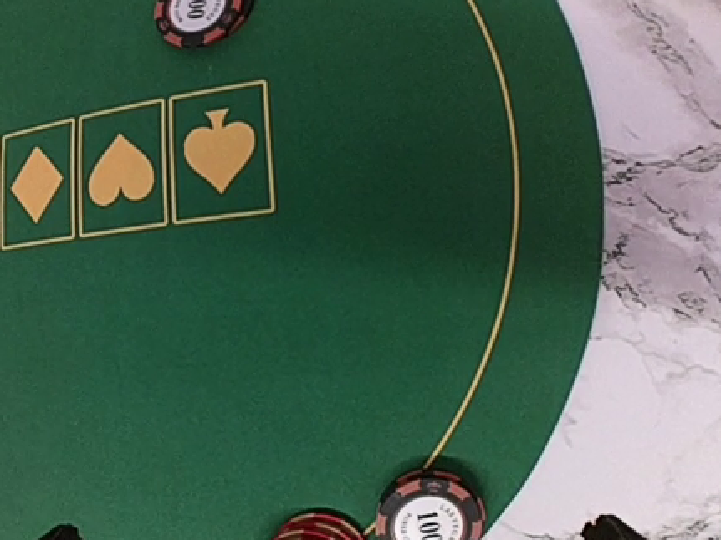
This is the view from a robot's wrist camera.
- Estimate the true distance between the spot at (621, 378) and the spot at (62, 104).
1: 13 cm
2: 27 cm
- 2
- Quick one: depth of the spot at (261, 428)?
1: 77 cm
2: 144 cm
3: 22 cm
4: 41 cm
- 3
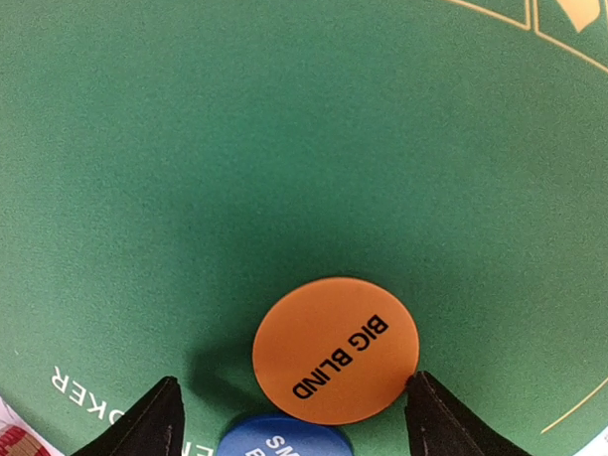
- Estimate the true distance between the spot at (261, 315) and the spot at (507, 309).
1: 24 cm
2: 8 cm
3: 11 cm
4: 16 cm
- 2
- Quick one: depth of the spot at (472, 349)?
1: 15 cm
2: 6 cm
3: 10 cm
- 3
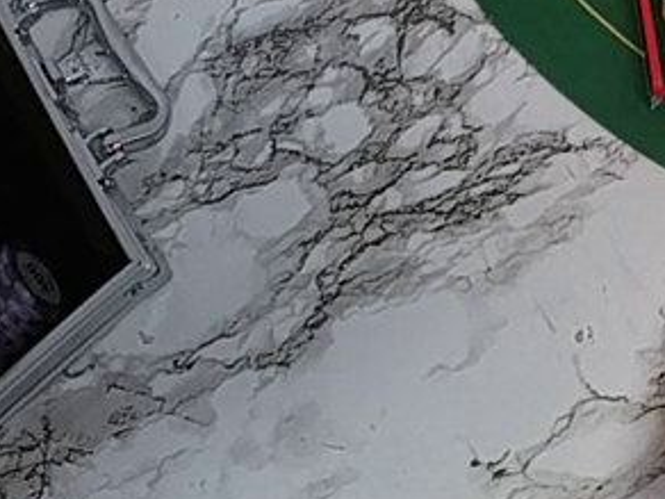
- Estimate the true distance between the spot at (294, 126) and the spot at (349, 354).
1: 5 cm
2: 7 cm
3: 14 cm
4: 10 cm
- 4
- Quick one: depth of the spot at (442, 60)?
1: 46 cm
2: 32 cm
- 2
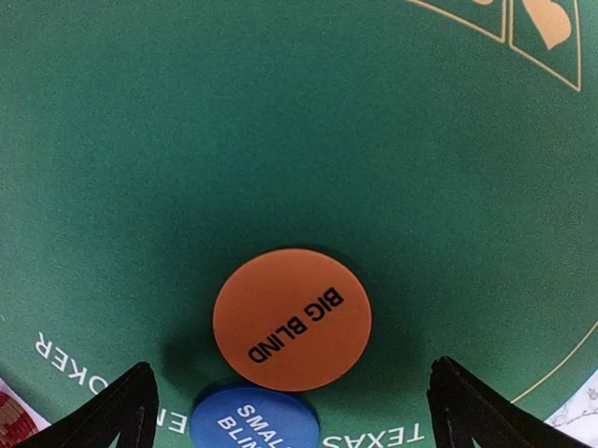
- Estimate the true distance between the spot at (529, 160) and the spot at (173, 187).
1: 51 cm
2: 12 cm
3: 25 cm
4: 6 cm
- 2
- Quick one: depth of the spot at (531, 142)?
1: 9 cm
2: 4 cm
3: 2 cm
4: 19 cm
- 1
